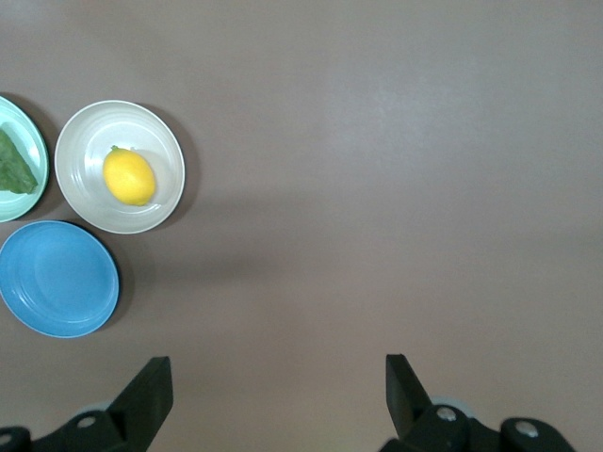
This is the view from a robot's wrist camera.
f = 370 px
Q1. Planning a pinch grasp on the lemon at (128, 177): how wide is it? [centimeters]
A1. 8.0 centimeters

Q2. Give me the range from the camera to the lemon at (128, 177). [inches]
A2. 19.9 inches

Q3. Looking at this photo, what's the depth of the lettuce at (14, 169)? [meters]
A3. 0.547 meters

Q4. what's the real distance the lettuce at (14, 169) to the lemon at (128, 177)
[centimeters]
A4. 20.0 centimeters

